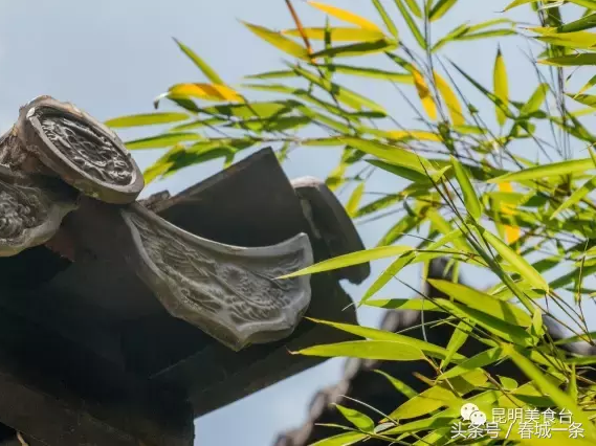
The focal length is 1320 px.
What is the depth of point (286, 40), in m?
1.403
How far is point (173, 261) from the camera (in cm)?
107.1
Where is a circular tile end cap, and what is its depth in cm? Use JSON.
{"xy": [80, 150], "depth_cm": 105.2}
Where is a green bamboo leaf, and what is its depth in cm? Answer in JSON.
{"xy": [391, 338], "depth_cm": 102.9}
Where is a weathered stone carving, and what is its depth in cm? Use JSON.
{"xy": [222, 281], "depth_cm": 111.9}
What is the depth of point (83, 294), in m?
1.132
